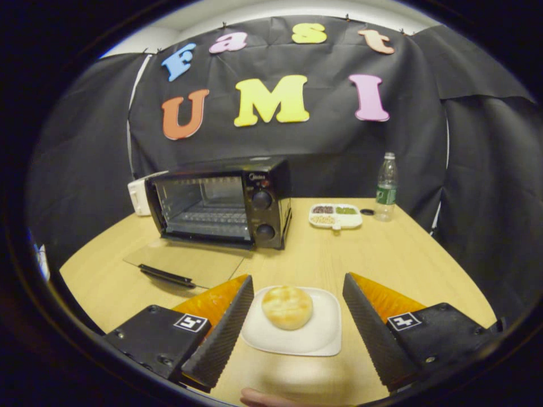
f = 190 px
The range from the camera to the point at (366, 262) is 32.0 cm.
A straight line from the point at (143, 250) to the point at (326, 231) would be 54.0 cm long.
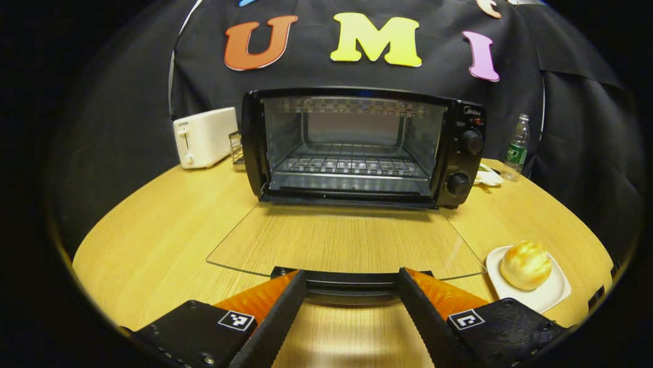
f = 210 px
The range from the camera to the point at (275, 74) is 59.2 cm.
A straight line from the point at (394, 78) to the point at (297, 227) would be 61.3 cm long.
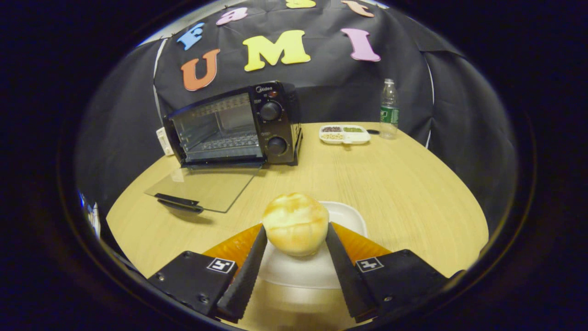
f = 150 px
The range from the camera to the point at (307, 268) is 13.1 cm.
A straight line from the point at (325, 138) to the point at (355, 145) would be 9.4 cm long.
